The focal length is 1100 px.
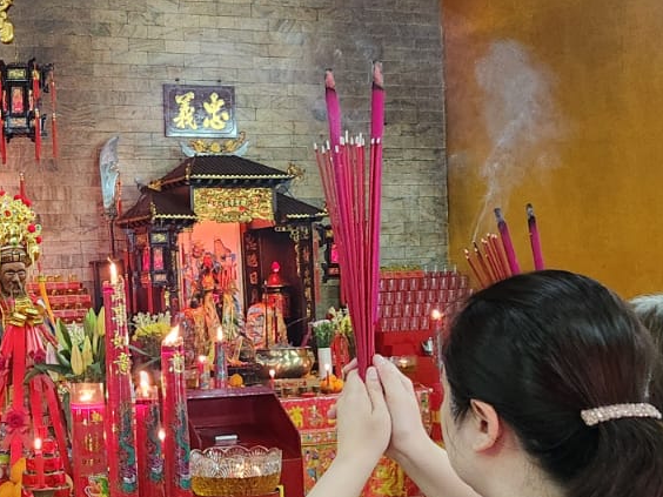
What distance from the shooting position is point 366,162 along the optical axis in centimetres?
133

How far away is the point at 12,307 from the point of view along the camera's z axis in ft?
10.9

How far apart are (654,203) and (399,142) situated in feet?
8.82

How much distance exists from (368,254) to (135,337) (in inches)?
199

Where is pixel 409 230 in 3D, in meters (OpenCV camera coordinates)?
(0.68, -0.15, 10.48)

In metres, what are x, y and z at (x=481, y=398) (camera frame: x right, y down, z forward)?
(0.14, 0.15, 1.14)

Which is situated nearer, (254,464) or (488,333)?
(488,333)

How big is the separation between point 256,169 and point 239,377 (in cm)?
190

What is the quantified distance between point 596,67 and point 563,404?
26.9 feet

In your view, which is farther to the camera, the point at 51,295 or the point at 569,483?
the point at 51,295

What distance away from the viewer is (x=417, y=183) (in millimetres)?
10619

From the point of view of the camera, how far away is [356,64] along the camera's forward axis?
34.2 ft

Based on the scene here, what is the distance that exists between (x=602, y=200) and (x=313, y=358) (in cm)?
247

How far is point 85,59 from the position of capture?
29.5ft

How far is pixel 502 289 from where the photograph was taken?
116 cm

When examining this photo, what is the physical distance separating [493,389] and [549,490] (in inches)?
4.4

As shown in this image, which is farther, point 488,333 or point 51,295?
point 51,295

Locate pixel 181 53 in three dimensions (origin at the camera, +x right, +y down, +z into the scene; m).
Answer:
(-1.29, -1.67, 9.48)

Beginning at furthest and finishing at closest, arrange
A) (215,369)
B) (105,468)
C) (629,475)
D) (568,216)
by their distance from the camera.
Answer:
(568,216), (215,369), (105,468), (629,475)

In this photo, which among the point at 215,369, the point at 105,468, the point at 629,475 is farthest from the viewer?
the point at 215,369

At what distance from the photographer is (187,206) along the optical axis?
8582mm

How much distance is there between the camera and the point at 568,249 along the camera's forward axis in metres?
9.26

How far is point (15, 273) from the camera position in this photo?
337 cm
